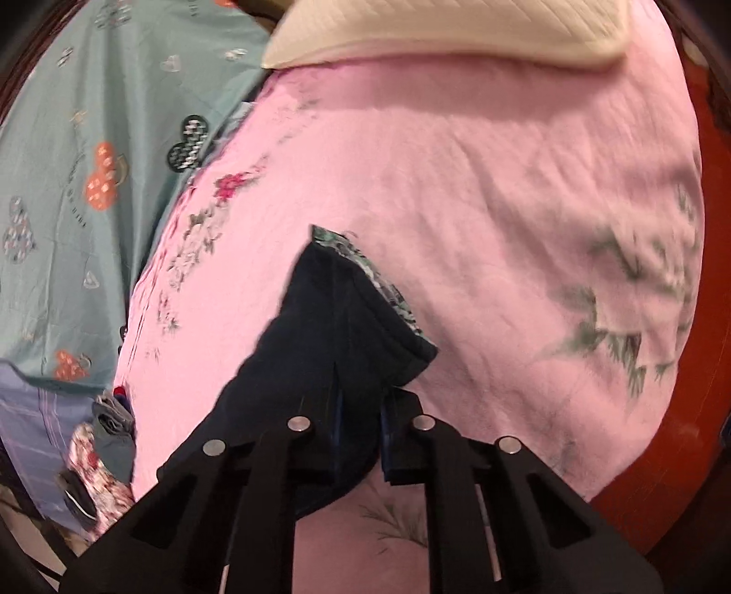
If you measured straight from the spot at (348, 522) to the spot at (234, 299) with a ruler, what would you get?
approx. 9.9 inches
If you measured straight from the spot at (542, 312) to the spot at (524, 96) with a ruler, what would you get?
approx. 7.0 inches
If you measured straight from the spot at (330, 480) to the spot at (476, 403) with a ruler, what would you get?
approx. 3.6 inches
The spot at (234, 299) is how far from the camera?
approx. 11.7 inches
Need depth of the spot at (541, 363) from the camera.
approx. 4.4 inches
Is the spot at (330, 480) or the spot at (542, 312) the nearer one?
the spot at (330, 480)
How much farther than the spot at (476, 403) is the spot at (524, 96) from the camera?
approx. 1.1 inches
